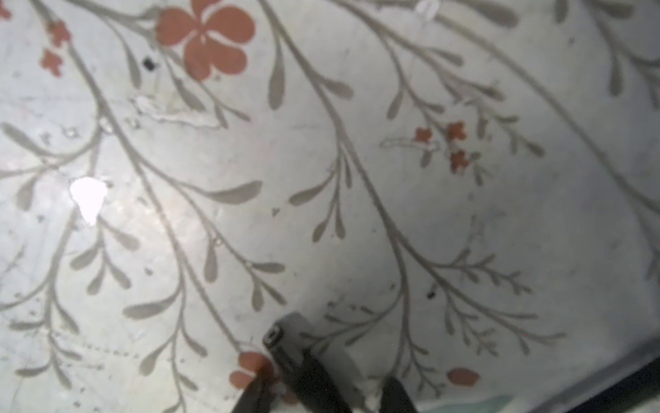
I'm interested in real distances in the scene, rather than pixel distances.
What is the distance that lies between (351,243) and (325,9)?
0.044m

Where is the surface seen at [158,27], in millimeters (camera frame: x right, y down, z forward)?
(-30, -29, 63)

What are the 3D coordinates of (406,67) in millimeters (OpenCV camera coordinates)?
(14, -24, 68)

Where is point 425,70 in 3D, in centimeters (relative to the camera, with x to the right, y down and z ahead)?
(1.7, -2.4, 6.8)

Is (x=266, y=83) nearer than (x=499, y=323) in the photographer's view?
Yes

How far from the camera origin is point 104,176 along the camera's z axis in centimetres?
7.3

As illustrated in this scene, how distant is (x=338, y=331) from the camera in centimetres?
9.1

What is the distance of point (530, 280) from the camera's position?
0.288 ft

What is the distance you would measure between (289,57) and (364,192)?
0.029 meters

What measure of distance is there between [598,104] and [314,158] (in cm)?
5.6

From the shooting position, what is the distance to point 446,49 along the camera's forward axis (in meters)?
0.067

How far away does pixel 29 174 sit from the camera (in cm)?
7.3

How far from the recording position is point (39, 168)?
7.2 cm

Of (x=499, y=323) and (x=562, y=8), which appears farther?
(x=499, y=323)

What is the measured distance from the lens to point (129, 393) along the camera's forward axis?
9.6 centimetres

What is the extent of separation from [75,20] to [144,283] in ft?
0.165

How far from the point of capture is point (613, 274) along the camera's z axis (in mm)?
88

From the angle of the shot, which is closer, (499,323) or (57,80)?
(57,80)

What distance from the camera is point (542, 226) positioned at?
82 millimetres

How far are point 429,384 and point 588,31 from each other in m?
0.082

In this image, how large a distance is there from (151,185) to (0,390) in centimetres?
6.8
